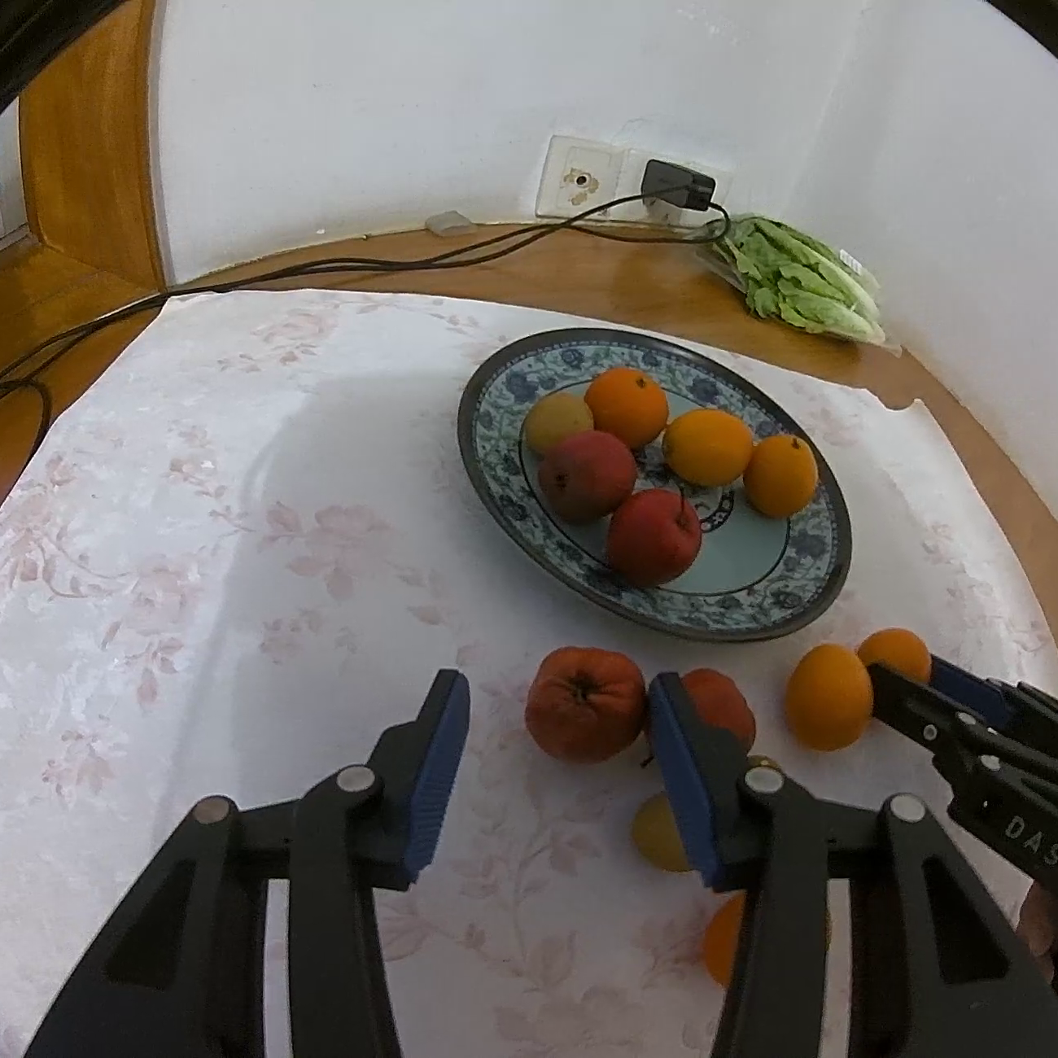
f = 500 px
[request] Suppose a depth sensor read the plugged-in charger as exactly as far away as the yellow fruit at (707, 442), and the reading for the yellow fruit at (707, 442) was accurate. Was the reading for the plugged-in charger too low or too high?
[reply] too low
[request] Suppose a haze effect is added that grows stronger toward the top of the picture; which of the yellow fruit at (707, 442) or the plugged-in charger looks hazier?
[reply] the plugged-in charger
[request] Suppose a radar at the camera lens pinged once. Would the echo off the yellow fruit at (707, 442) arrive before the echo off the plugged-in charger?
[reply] yes
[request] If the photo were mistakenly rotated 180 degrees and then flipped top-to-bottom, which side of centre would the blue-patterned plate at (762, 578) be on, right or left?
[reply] left
